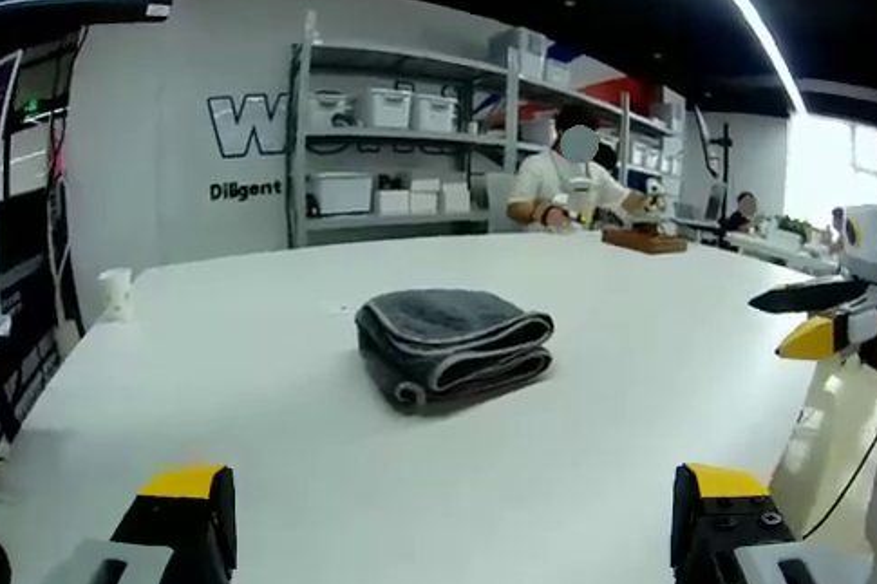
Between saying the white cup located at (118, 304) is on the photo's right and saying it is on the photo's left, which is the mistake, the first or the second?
the first
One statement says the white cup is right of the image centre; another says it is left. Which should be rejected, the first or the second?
the first
